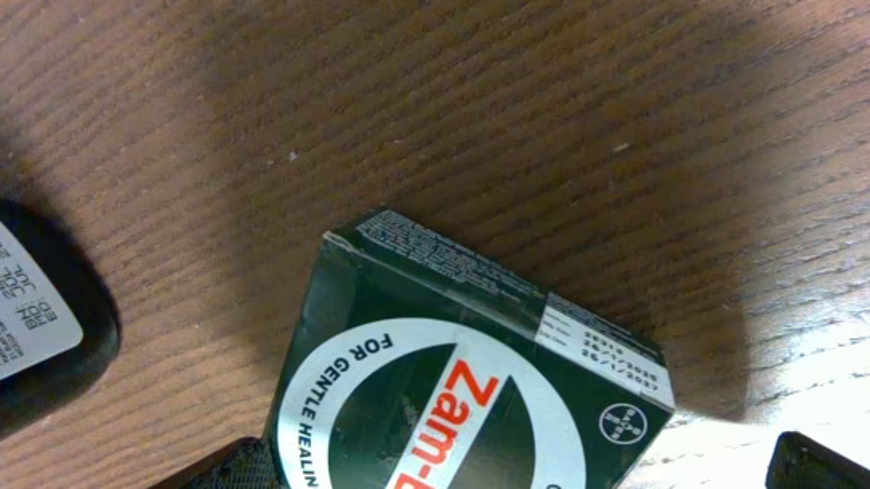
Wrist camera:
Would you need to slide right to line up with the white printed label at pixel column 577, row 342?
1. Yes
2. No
1. Yes
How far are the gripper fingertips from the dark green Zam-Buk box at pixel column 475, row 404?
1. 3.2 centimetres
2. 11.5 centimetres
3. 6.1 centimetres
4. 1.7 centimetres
4. 1.7 centimetres
